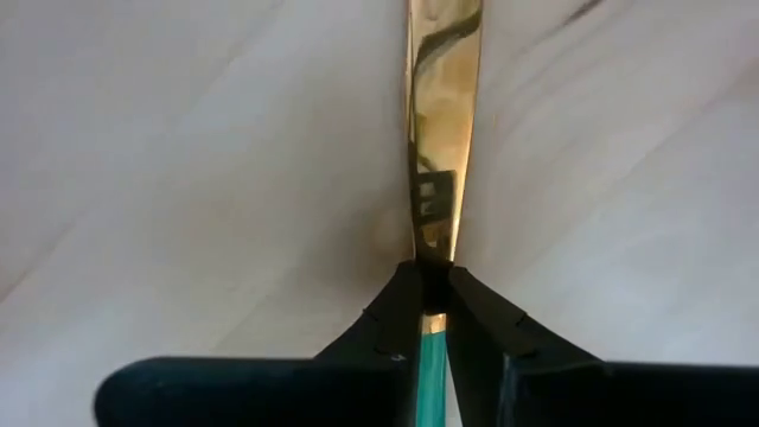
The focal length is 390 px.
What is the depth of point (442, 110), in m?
0.088
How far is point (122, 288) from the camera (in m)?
0.095
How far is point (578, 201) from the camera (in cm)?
10.1
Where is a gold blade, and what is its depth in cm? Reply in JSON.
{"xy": [444, 34], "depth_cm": 8.3}
